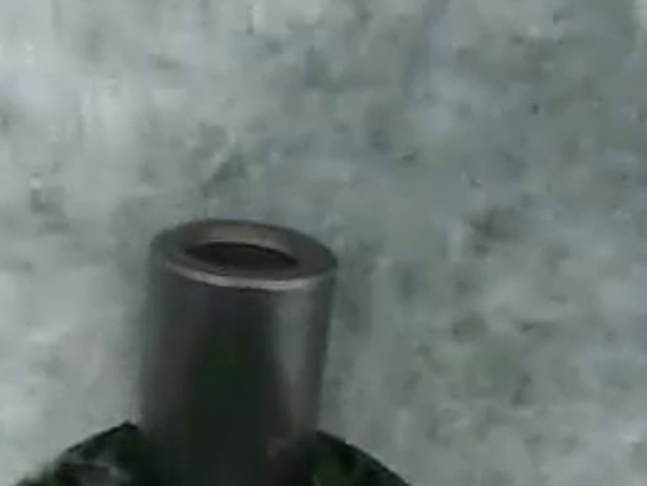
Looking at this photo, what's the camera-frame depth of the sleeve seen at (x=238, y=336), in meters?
Roughly 0.105 meters.
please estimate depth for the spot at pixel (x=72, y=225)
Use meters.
I'd say 0.120 meters.
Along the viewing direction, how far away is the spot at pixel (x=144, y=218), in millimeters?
Roughly 121 millimeters.
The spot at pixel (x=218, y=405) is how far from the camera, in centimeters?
Maybe 10.8 centimeters.
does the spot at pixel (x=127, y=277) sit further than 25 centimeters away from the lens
Nope
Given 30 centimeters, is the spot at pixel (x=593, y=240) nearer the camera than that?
Yep
